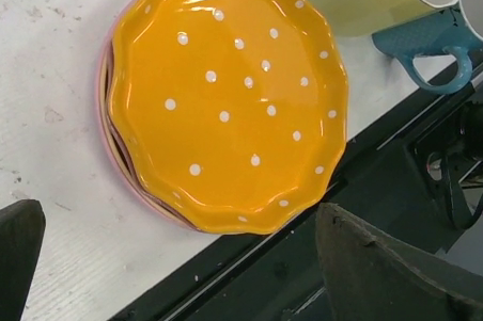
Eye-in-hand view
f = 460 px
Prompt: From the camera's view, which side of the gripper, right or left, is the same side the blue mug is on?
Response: right

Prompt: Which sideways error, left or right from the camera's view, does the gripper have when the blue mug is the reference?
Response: left

